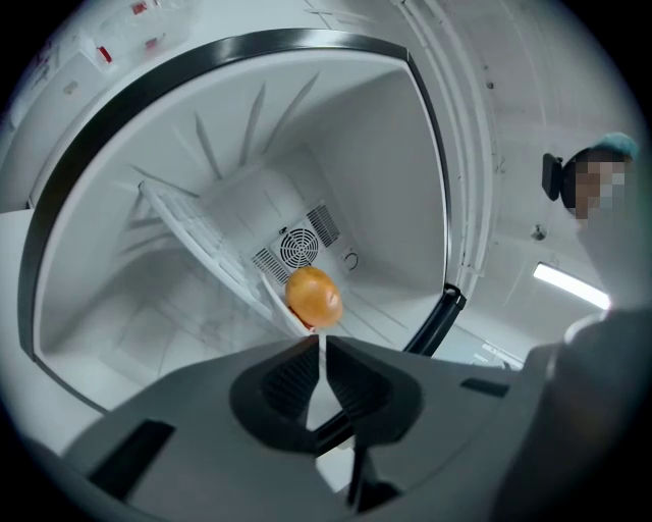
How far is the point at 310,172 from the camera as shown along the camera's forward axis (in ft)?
0.871

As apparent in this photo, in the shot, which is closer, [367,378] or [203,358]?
[367,378]

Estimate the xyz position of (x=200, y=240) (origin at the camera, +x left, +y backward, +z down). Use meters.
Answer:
(0.091, -0.092, -0.016)

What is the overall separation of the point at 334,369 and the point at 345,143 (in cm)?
27.5

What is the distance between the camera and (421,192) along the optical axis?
172 mm

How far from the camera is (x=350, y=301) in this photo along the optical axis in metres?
0.363

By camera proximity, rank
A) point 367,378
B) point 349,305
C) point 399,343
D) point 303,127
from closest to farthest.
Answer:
point 367,378 < point 303,127 < point 399,343 < point 349,305

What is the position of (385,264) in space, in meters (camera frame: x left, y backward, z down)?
(-0.141, -0.351, 0.006)

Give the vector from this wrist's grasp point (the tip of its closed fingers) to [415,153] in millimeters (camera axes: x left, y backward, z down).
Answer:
(-95, -32, -180)

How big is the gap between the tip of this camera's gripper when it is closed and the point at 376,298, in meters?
0.252

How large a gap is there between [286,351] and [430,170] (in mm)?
223

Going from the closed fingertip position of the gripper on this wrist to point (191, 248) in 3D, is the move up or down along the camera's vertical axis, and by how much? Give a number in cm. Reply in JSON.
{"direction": "up", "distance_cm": 6.2}

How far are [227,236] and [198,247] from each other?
17.2cm

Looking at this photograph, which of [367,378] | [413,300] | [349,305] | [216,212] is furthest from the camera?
[349,305]

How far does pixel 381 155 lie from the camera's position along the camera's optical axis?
17.5 centimetres

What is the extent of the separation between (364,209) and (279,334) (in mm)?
336

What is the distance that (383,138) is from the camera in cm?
15.4

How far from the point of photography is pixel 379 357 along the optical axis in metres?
0.071

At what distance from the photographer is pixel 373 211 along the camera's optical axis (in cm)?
26.7

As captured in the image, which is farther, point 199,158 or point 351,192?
point 351,192

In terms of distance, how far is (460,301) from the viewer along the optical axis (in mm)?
252

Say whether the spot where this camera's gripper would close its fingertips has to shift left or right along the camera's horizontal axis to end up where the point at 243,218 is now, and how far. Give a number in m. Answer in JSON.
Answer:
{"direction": "left", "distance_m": 0.145}

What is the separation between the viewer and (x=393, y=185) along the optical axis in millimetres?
196

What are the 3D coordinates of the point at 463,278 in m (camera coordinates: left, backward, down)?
(-1.967, -1.777, 0.242)

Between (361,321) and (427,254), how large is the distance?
18.8 cm

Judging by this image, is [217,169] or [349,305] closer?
[217,169]

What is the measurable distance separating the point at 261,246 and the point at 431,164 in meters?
0.280
